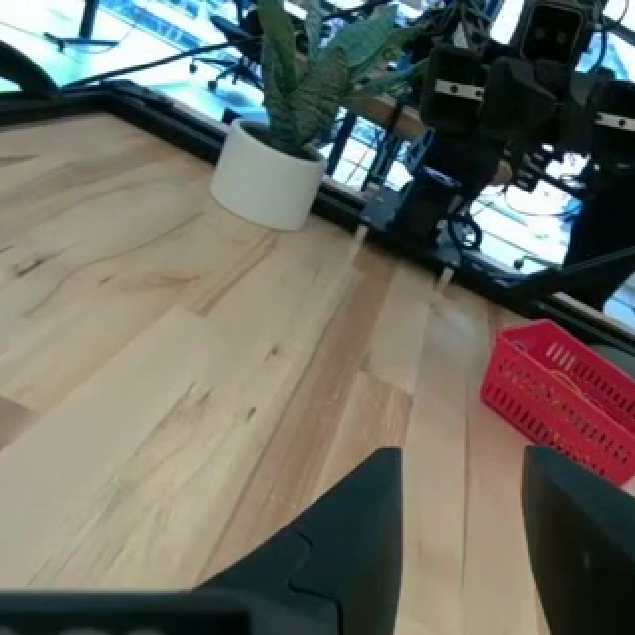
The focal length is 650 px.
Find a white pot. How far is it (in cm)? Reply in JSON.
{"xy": [268, 181], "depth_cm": 60.4}
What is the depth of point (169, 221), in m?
0.540
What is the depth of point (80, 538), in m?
0.254
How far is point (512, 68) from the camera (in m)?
0.494
